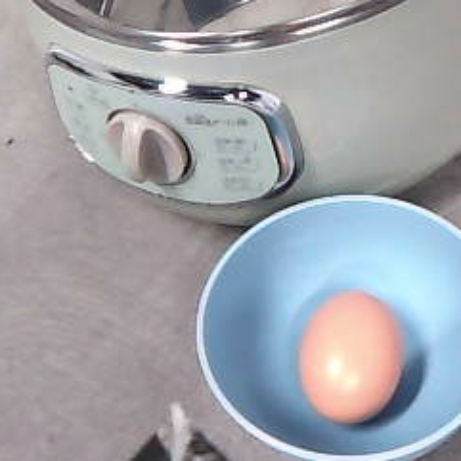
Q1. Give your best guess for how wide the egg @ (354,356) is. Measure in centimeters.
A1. Roughly 4.3 cm.

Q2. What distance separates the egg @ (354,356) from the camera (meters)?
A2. 0.352 m from the camera.

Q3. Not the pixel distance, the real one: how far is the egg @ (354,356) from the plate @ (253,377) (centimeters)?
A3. Just about 4.6 cm.

